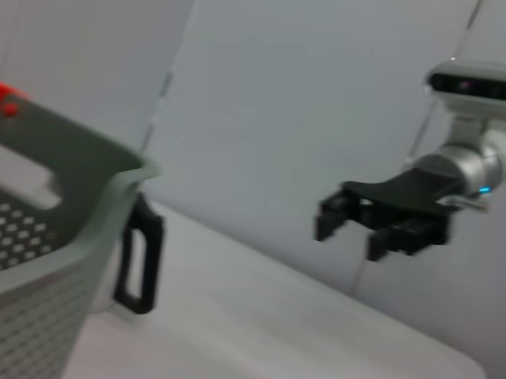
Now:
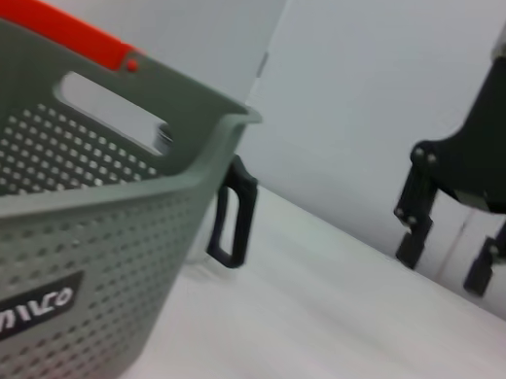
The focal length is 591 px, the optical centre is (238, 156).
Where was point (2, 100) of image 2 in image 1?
out of view
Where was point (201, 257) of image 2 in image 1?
[108, 304]
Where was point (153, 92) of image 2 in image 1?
[37, 140]
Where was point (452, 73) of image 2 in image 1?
[354, 88]
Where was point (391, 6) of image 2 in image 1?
[292, 23]
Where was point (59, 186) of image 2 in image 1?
out of view
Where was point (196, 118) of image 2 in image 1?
[87, 167]
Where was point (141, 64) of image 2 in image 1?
[22, 108]
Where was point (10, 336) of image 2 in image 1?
out of view
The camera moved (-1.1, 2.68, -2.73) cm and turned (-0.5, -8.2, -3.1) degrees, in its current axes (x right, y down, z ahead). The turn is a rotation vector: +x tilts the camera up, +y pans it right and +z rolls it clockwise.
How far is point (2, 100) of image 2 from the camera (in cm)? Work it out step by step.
Match in image 1: out of view, so can't triangulate
Estimated depth ≈ 47.3 cm
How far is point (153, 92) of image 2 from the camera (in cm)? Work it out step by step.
Match in image 1: (37, 140)
Lens distortion: small
Without the rotation = (37, 140) rotated by (0.5, 8.2, 3.1) degrees = (129, 127)
Parallax in y = 127 − 92 = 35 px
Pixels from centre = 127 − 156 = -29 px
Depth = (focal length × move down − pixels from centre × move ahead) / parallax = (591 × 2.68 − (-29) × (-2.73)) / 35 = (1583.88 − 79.17) / 35 = 1504.71 / 35 = 43.0 cm
